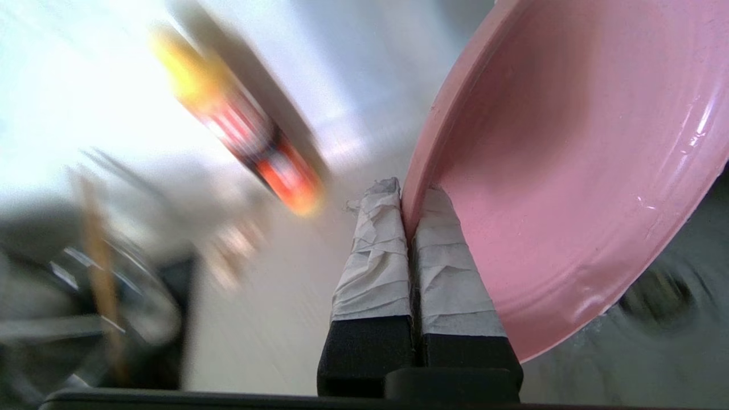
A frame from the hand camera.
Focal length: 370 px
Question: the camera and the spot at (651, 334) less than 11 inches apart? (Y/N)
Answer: N

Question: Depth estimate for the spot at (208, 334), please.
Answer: 17.7 inches

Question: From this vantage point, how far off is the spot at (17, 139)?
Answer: 17.5 inches

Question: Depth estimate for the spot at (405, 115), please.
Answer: 19.5 inches

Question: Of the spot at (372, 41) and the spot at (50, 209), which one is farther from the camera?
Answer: the spot at (50, 209)

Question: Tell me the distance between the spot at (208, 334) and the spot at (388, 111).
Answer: 14.2 inches

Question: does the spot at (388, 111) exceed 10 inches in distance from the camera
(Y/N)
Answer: Y

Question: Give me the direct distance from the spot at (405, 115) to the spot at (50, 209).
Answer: 20.5 inches

